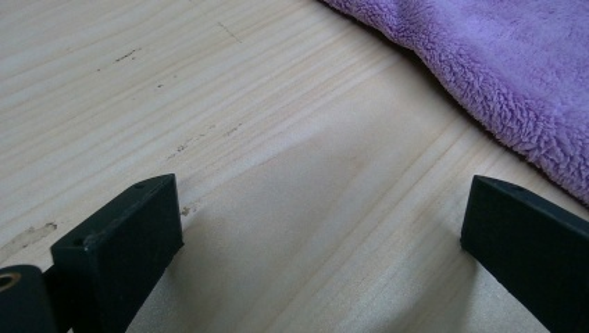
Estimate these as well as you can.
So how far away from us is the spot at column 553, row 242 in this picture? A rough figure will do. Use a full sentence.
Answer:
The camera sees the spot at column 553, row 242 at a depth of 0.06 metres.
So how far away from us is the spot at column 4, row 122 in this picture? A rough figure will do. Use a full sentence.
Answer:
The camera sees the spot at column 4, row 122 at a depth of 0.12 metres.
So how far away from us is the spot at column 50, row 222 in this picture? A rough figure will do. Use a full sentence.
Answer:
The camera sees the spot at column 50, row 222 at a depth of 0.10 metres.
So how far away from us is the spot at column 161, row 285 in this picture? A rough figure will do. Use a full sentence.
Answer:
The camera sees the spot at column 161, row 285 at a depth of 0.09 metres.
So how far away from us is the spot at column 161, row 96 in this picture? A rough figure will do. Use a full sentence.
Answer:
The camera sees the spot at column 161, row 96 at a depth of 0.13 metres.
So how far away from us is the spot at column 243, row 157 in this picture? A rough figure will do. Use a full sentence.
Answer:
The camera sees the spot at column 243, row 157 at a depth of 0.11 metres.
